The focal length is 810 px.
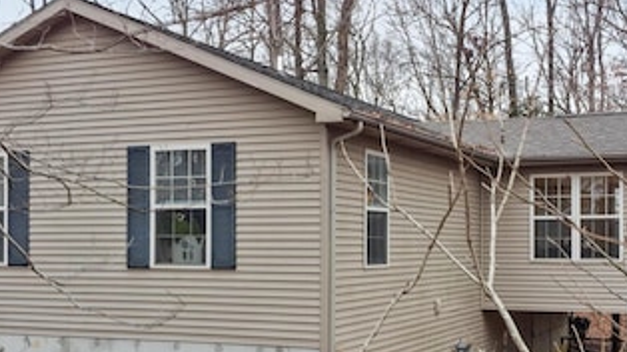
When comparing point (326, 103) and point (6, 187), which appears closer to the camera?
point (326, 103)

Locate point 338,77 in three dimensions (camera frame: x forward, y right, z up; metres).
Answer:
(21.13, 0.66, 2.51)

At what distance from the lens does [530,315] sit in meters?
14.4

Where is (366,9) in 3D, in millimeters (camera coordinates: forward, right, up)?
(23049, 1494, 4609)

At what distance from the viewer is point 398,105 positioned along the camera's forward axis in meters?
26.5

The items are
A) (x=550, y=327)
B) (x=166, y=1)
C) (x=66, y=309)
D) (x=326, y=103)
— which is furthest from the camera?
(x=166, y=1)

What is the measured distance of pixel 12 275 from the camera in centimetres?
1027

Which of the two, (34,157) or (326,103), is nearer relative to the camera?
(326,103)

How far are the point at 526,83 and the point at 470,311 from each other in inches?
467

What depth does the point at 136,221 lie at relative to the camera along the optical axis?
9.65 meters

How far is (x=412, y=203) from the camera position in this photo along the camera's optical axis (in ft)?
34.6

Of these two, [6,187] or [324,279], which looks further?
[6,187]

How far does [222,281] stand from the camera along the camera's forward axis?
911 centimetres

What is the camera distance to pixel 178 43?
364 inches

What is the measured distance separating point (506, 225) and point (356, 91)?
42.1 feet

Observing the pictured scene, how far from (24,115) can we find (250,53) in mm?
10887

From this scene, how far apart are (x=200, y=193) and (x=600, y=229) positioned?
6.29 m

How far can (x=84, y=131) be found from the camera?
10080 mm

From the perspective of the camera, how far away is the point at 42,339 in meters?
10.1

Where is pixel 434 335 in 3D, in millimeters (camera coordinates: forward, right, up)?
(11025, 1673, -2192)

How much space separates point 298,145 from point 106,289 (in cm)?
296

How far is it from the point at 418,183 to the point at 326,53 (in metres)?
11.2

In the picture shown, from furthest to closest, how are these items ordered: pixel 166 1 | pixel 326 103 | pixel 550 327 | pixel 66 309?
1. pixel 166 1
2. pixel 550 327
3. pixel 66 309
4. pixel 326 103
